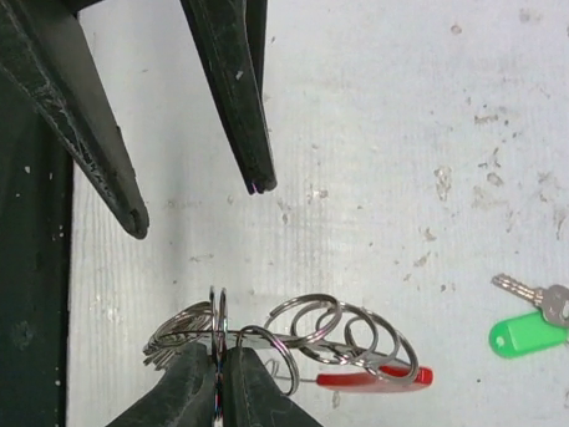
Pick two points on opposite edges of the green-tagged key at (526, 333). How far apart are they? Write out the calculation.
Actual size ≈ 4.0 cm
Edge pixels: (490, 344), (553, 326)
Size in pixels = √((553 - 490)² + (344 - 326)²) = 66 px
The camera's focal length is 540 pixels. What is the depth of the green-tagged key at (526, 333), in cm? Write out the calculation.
Depth = focal length × actual size / size in pixels = 540 × 4.0 / 66 = 32.7 cm
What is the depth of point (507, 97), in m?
0.337
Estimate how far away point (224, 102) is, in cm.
13.0
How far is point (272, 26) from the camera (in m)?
0.340
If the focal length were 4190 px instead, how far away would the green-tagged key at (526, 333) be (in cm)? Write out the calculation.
Depth = focal length × actual size / size in pixels = 4190 × 4.0 / 66 = 253.9 cm
